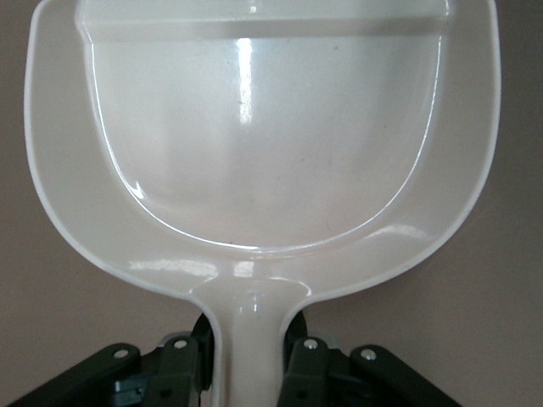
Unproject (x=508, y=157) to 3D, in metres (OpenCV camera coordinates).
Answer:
(0.139, -0.030, 0.193)

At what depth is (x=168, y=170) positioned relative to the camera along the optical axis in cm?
19.4

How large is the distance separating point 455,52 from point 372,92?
0.166ft

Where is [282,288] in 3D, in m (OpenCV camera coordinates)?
(0.004, 0.037, 0.149)

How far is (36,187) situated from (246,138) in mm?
106

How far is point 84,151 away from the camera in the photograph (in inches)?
7.09

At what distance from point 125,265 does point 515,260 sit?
21.8 centimetres

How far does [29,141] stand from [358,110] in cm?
17.0

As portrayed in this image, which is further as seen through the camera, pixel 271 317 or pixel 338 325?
pixel 338 325

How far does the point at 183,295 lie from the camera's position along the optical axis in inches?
5.40

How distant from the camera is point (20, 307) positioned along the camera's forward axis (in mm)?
212

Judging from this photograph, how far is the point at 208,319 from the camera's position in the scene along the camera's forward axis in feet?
0.437

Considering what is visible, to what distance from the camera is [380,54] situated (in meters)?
0.189

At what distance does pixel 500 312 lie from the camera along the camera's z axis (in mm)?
200

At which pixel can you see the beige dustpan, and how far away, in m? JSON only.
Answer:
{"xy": [263, 145], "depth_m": 0.192}

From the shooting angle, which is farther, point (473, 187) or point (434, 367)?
point (434, 367)

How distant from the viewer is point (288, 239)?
0.189 m

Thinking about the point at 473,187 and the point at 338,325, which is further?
the point at 338,325
